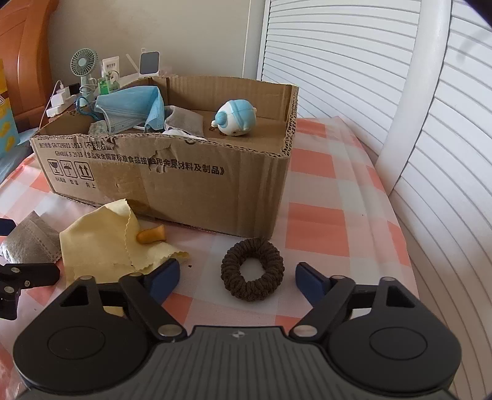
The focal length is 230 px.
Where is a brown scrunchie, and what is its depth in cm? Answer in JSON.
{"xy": [251, 290], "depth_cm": 14.0}
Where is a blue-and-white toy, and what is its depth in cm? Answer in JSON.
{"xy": [236, 117], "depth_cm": 25.2}
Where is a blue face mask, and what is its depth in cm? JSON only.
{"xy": [128, 107], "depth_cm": 26.8}
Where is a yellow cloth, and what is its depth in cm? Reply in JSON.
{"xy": [100, 246], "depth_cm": 14.5}
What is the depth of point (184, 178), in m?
0.148
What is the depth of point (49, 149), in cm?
15.6
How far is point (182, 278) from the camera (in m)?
0.156
